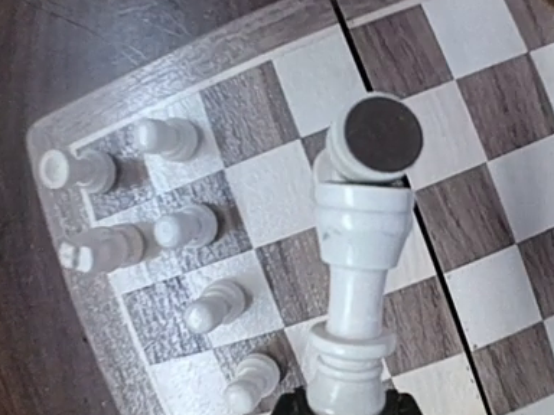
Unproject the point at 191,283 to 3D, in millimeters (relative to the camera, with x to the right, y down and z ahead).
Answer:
(-32, 29, 182)

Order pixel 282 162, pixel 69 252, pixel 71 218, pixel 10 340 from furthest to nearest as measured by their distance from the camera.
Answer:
1. pixel 10 340
2. pixel 71 218
3. pixel 282 162
4. pixel 69 252

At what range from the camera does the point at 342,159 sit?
82 mm

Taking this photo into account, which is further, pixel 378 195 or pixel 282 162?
pixel 282 162

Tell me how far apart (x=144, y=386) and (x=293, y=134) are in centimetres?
11.9

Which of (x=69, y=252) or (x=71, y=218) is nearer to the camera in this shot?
(x=69, y=252)

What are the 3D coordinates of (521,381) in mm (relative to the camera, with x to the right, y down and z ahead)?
(87, 66, 156)

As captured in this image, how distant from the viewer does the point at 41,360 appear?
230mm

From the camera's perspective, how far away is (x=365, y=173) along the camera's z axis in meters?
0.08

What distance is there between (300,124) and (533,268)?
0.317 ft

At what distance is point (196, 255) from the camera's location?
181mm

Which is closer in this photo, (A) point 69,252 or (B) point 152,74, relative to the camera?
(A) point 69,252

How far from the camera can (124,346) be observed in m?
0.19

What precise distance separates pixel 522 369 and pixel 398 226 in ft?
0.38

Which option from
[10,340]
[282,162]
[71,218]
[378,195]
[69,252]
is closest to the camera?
[378,195]

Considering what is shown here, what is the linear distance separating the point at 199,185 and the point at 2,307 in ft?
0.48

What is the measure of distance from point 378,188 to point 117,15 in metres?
0.18

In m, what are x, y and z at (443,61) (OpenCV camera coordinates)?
(0.057, -0.050, 0.157)

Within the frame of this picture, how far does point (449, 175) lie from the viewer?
15.9 centimetres

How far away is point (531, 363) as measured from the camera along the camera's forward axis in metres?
0.15

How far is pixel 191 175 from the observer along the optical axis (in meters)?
0.18

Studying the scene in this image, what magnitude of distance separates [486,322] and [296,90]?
10.6cm

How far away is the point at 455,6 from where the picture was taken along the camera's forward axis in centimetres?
15.5
